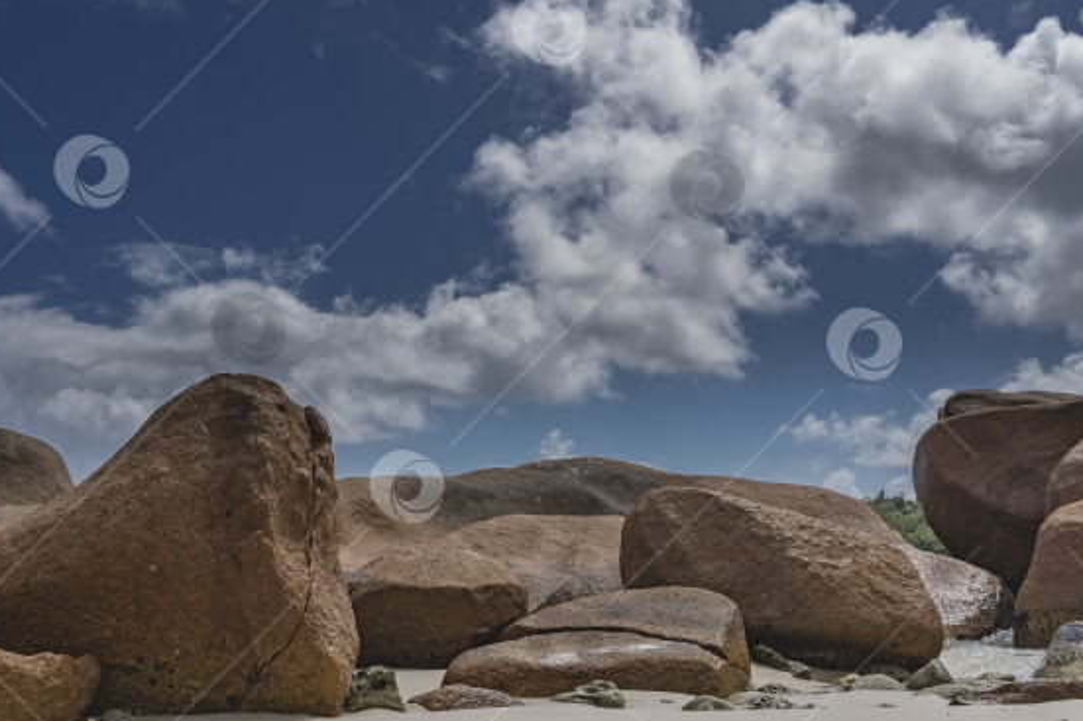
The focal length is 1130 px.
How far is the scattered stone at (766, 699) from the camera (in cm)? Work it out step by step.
Edge pixels: (730, 701), (791, 700)
Actual size ≈ 31.2 cm
Size in pixels = sqrt((791 - 730)^2 + (701 - 700)^2) = 61 px
Distance from the camera = focal length * actual size / size in pixels = 1130 * 31.2 / 61 = 578.0 cm
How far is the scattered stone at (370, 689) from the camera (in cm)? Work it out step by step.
Edge pixels: (343, 702), (405, 702)
Actual size ≈ 31.4 cm
Size in pixels = 405 - 343 = 62 px
Distance from the camera = focal length * actual size / size in pixels = 1130 * 31.4 / 62 = 572.3 cm
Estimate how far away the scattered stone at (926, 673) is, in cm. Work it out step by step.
Edge pixels: (904, 682), (950, 672)
Actual size ≈ 29.1 cm
Size in pixels = sqrt((950 - 904)^2 + (682 - 672)^2) = 47 px
Distance from the camera = focal length * actual size / size in pixels = 1130 * 29.1 / 47 = 699.6 cm
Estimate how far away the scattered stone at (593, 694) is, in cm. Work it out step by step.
Edge pixels: (552, 696), (627, 705)
Actual size ≈ 39.3 cm
Size in pixels = sqrt((627 - 552)^2 + (705 - 696)^2) = 76 px
Distance from the camera = focal length * actual size / size in pixels = 1130 * 39.3 / 76 = 584.3 cm
